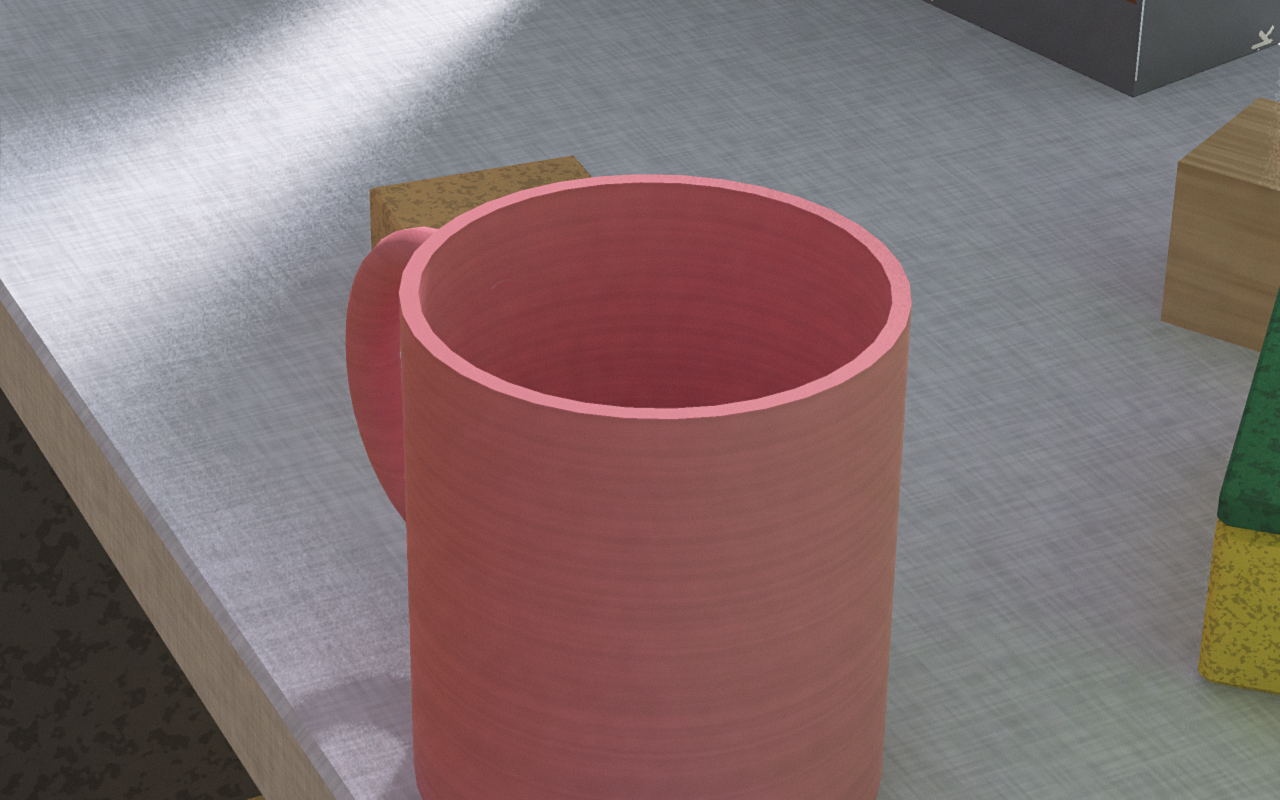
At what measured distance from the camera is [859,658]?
501mm

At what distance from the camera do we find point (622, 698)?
1.587 feet

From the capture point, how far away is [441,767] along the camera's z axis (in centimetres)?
51.4

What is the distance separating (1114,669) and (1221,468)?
0.248 feet

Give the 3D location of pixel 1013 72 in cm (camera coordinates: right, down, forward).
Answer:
(9.3, -8.2, 78.4)

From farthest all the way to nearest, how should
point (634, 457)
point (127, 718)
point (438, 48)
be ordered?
point (127, 718) > point (438, 48) > point (634, 457)

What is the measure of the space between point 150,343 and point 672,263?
16.9 centimetres

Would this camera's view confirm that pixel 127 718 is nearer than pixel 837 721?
No

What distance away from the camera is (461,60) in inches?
30.98

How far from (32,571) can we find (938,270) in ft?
2.79

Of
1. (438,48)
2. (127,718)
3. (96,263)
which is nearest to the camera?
(96,263)

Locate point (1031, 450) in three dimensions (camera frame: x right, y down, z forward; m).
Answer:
(0.078, 0.010, 0.628)

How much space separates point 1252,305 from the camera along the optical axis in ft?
2.16

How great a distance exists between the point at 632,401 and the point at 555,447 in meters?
0.08

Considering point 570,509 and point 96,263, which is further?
point 96,263

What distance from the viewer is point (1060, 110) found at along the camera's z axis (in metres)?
0.77

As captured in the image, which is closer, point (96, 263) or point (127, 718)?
point (96, 263)

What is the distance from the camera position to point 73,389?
25.38 inches

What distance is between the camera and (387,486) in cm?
56.1

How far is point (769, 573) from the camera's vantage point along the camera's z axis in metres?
0.48

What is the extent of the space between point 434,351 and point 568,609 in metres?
0.04

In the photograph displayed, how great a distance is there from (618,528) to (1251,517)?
0.13 meters

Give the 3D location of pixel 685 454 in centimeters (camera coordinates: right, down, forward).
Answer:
(0.7, 0.8, 46.1)
